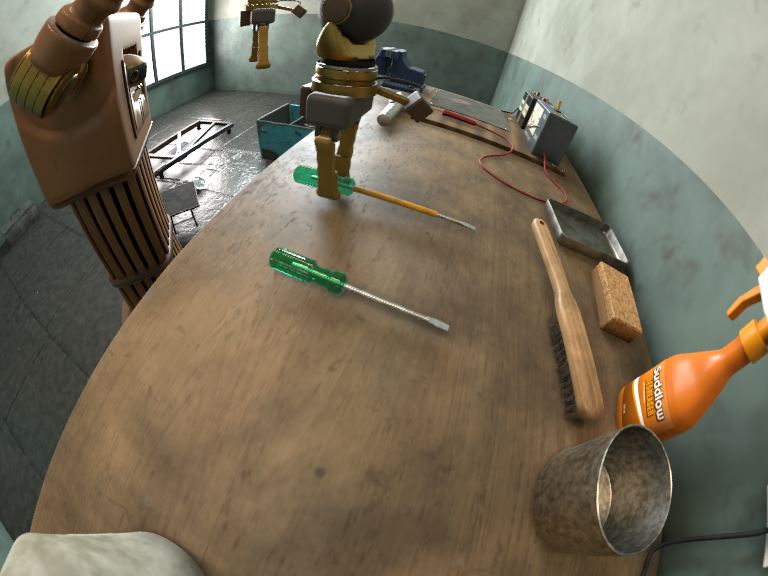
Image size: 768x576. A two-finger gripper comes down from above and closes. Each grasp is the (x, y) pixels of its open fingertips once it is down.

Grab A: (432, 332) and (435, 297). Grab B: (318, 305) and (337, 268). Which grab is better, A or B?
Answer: B

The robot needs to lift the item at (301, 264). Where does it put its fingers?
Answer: [[347, 309], [362, 281]]

